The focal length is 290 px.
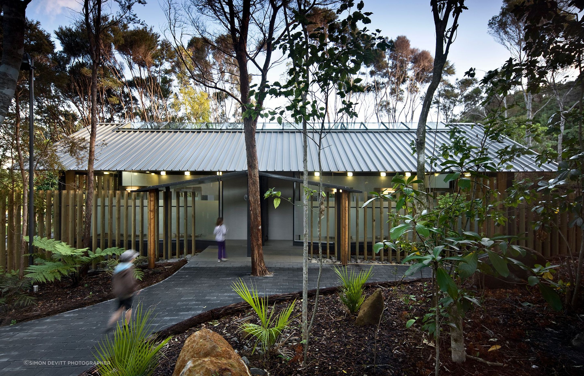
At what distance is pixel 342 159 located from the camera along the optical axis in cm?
1109

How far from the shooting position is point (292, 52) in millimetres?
3518

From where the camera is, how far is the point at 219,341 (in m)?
2.97

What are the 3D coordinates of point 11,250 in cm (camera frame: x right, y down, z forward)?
(-650, 145, 681)

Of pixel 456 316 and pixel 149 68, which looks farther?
pixel 149 68

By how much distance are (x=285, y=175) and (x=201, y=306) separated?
715 centimetres

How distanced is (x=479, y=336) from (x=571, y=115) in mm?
2688

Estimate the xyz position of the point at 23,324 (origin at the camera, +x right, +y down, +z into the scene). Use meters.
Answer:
(-4.21, 2.15, 4.61)

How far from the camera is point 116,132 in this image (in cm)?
1383

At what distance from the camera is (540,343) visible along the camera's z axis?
3.16 m

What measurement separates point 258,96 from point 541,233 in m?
5.36

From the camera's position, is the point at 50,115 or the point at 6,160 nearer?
the point at 6,160

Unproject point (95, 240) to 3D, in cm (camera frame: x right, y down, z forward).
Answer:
(-555, 149, 827)

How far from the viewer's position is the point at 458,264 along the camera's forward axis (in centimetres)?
216

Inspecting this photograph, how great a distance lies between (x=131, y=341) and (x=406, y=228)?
281cm

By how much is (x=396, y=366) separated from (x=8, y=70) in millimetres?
4900

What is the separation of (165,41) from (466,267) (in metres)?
25.5

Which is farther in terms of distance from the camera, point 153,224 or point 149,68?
point 149,68

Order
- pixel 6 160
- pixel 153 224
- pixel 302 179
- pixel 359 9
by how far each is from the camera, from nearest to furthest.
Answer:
pixel 359 9
pixel 6 160
pixel 153 224
pixel 302 179

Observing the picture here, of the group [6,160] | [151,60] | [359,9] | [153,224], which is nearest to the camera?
[359,9]

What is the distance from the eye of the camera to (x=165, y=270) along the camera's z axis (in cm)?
771

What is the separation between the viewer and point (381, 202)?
8.20 m

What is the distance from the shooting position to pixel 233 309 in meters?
4.55
